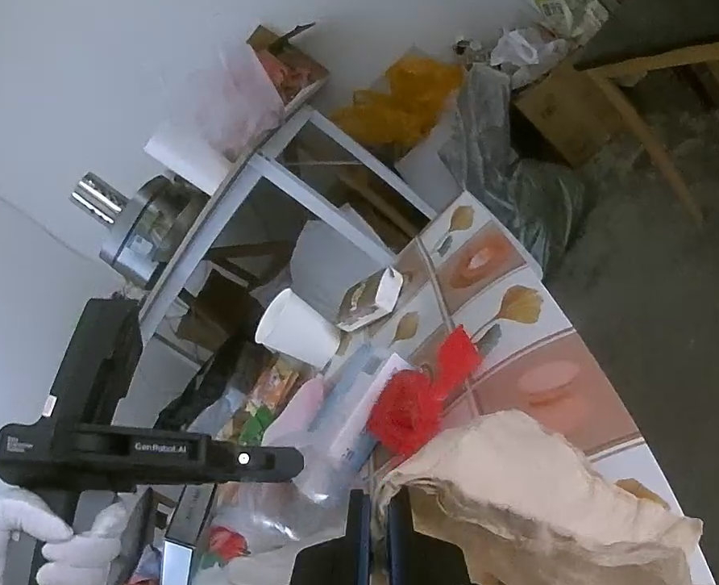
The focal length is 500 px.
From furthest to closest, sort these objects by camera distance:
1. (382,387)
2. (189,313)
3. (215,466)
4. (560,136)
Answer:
(189,313), (560,136), (382,387), (215,466)

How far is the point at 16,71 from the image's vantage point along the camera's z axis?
199.0 cm

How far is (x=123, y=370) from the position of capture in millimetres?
283

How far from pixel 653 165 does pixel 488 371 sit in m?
1.084

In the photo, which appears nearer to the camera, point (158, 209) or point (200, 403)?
point (158, 209)

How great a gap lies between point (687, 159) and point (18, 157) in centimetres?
298.9

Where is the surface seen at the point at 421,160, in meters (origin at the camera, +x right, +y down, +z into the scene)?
(0.208, -0.463, 1.673)

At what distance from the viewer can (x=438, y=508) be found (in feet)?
0.406

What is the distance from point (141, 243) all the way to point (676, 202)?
129.3 centimetres

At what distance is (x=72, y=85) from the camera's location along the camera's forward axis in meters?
2.057

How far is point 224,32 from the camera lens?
195.2cm

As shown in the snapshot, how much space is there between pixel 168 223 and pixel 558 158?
1.133 metres

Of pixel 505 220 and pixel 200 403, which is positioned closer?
pixel 505 220

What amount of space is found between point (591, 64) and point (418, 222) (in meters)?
1.064

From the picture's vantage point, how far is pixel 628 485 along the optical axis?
189mm

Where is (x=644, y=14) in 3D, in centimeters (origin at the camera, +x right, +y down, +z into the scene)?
(46.8, -50.1, 64.8)

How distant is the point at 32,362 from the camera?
1.997 metres

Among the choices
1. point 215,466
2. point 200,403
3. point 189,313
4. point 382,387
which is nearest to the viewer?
point 215,466

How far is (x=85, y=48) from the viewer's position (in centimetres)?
195.9

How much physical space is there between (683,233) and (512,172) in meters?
0.519

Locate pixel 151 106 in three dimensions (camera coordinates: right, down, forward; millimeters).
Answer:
(-984, -929, 2122)

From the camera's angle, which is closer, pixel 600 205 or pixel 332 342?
pixel 332 342

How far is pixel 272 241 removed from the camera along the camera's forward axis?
2128 mm
